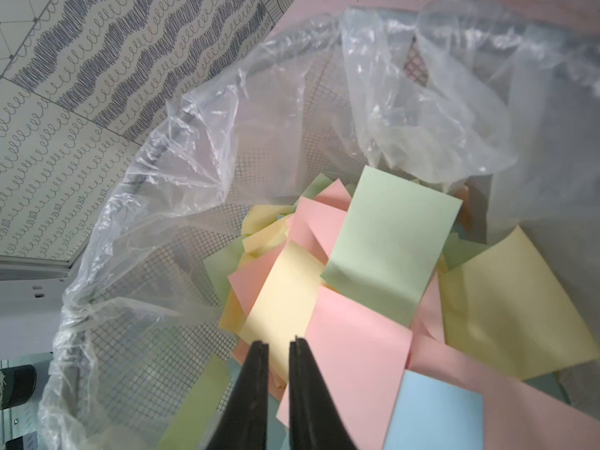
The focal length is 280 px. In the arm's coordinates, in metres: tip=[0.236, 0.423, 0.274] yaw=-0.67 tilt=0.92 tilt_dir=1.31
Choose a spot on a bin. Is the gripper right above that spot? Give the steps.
Bin: at (139, 192)
Going straight down, the gripper lands at: (336, 337)
Gap right in the image ~ -0.079 m
Gap up in the image ~ 0.066 m
Image right, in the arm's axes = (cos(yaw), sin(yaw)) = (cos(-0.67), sin(-0.67)) = (0.784, -0.621)
Image up, in the arm's axes = (-sin(yaw), cos(yaw)) = (0.621, 0.784)
Move = gap right * image right + gap up * image up = -0.079 * (0.784, -0.621) + 0.066 * (0.621, 0.784) = (-0.021, 0.101) m
Goal = tip + move = (0.236, 0.423) + (-0.021, 0.101) = (0.215, 0.524) m
Length of the move = sqrt((-0.021)**2 + 0.101**2) = 0.103 m
Lined up (within 0.02 m)? 0.103 >= 0.02, so no
